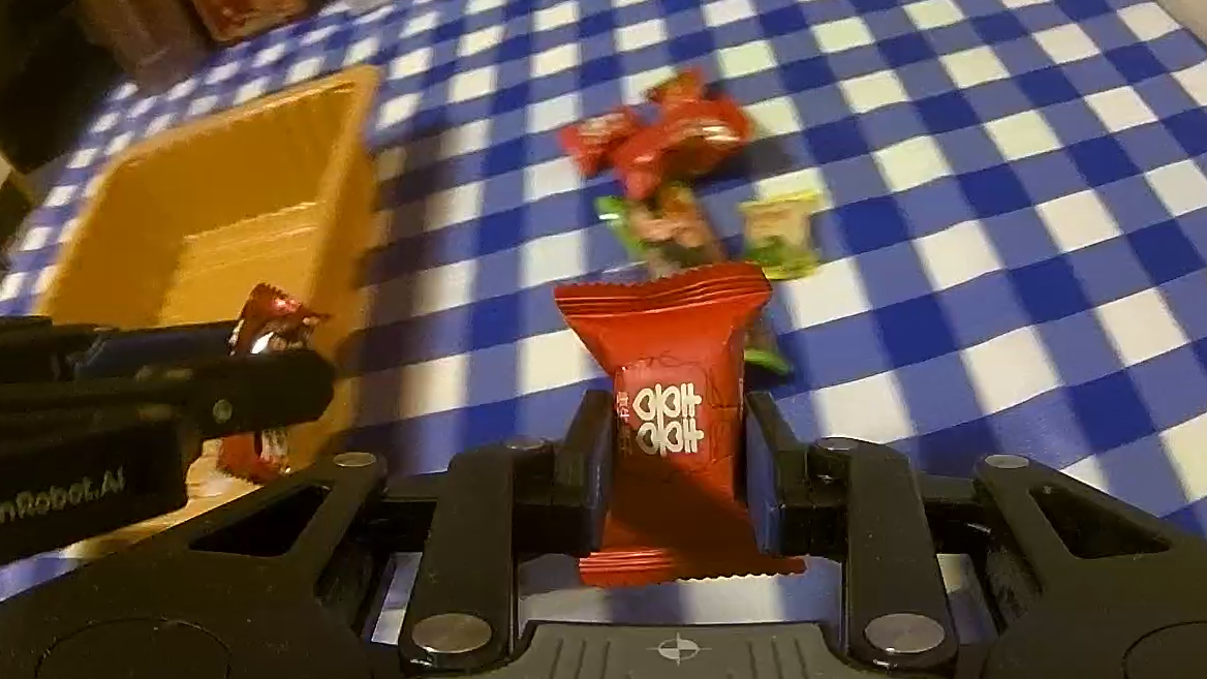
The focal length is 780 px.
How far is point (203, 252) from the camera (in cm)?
43.0
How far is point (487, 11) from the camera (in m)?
0.54
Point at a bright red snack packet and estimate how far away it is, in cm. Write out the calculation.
Position in the image: (664, 342)
Edges: (665, 279), (691, 577)
Size in pixels = sqrt((691 - 665)^2 + (577 - 279)^2) = 299 px
True size: about 5.6 cm
Depth = focal length * true size / size in pixels = 780 * 5.6 / 299 = 14.6 cm
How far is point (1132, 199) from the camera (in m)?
0.29
